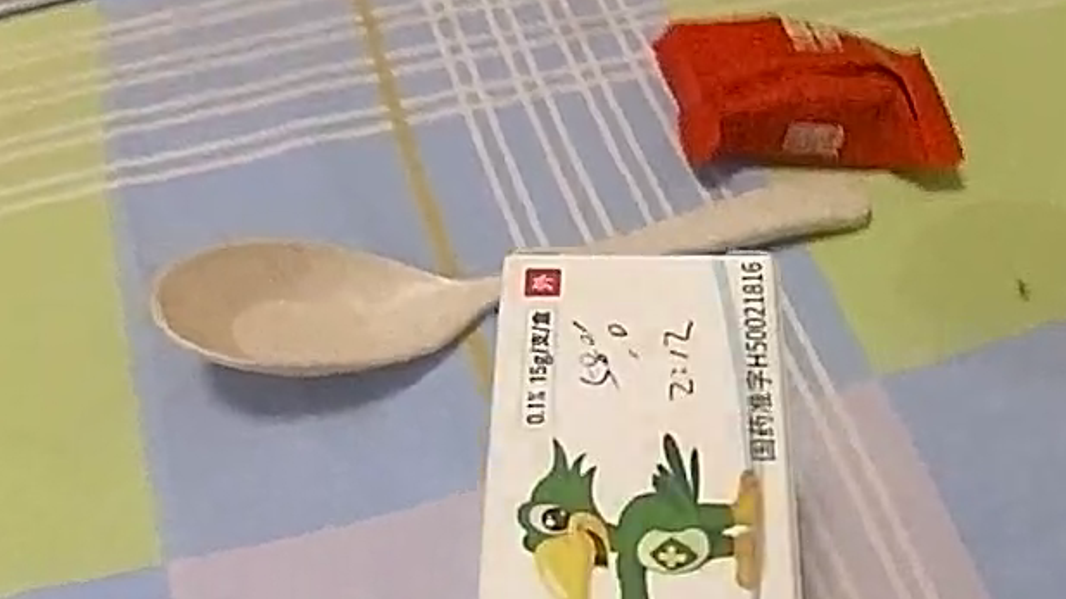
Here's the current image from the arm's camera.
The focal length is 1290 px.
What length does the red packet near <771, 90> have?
6.6 centimetres
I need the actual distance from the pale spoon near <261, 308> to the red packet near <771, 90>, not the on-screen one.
12.1 centimetres
